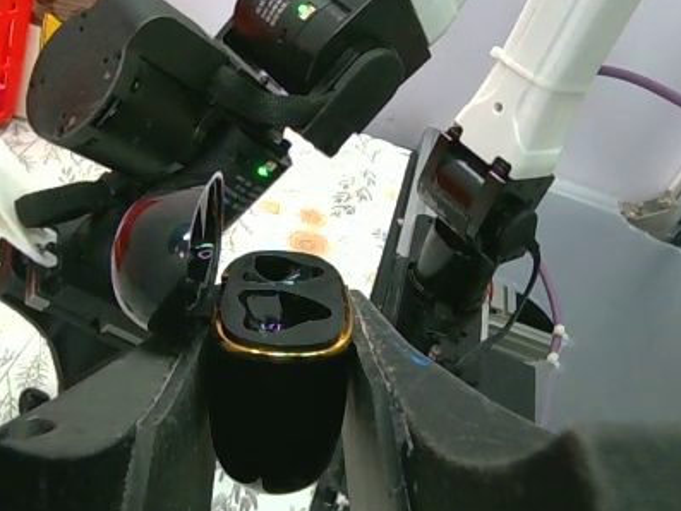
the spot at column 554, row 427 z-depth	50.9 centimetres
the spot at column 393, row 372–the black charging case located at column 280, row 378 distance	2.4 centimetres
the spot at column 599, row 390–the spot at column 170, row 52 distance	44.4 centimetres
